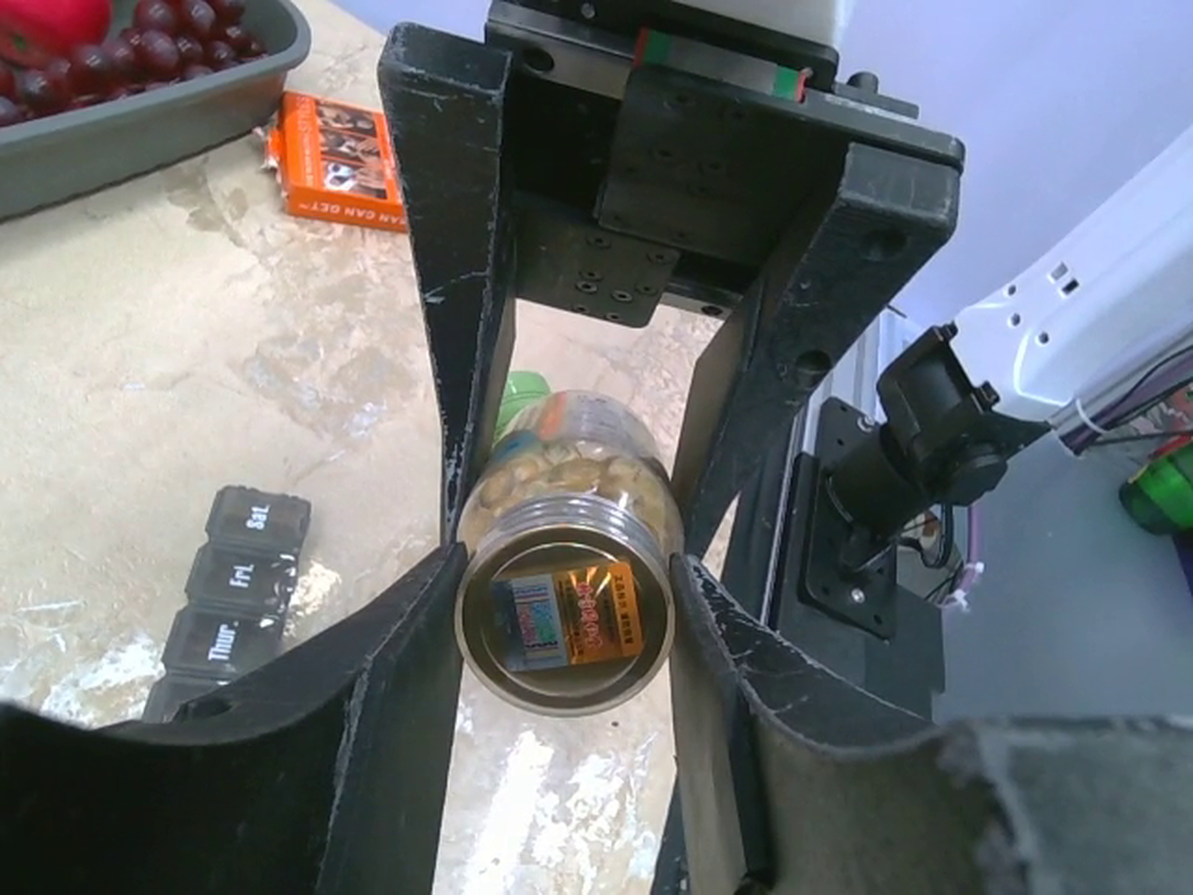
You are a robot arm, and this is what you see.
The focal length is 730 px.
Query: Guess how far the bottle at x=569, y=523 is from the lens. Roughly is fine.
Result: 0.13 metres
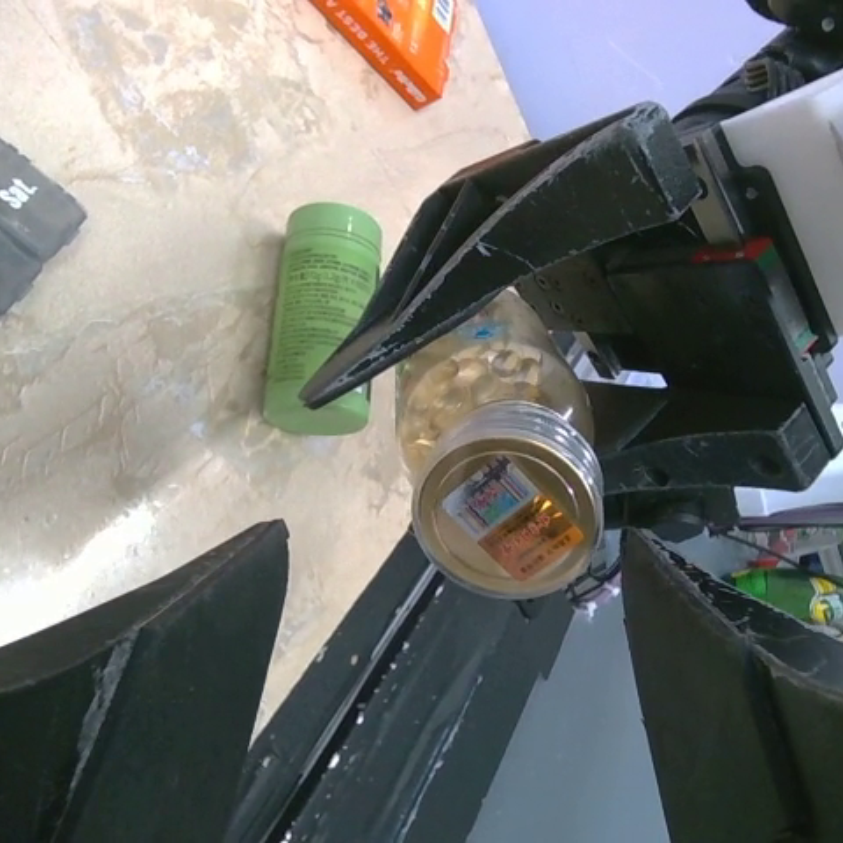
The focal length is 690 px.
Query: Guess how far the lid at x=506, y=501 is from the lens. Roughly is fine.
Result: 0.14 metres
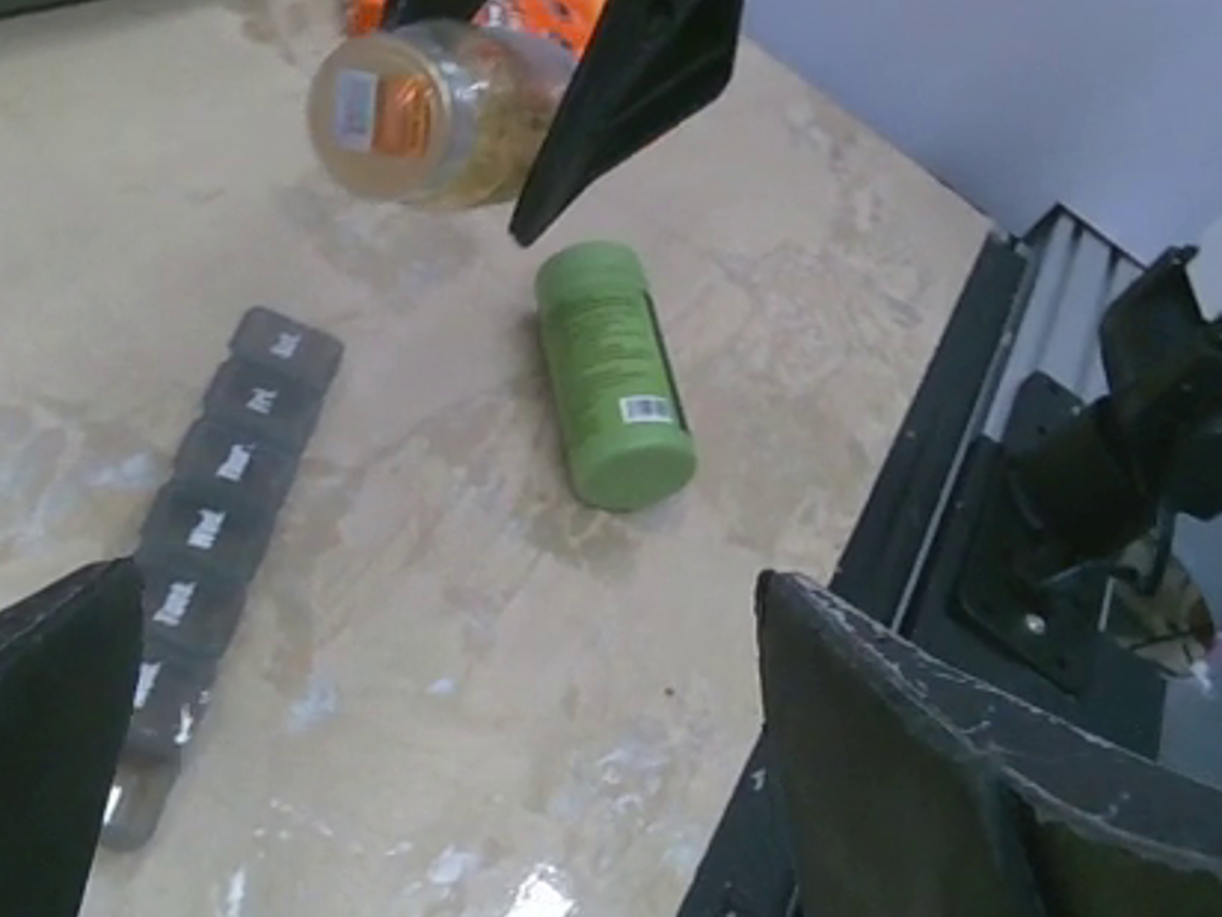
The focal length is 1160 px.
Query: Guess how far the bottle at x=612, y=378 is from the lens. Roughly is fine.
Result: 0.46 metres
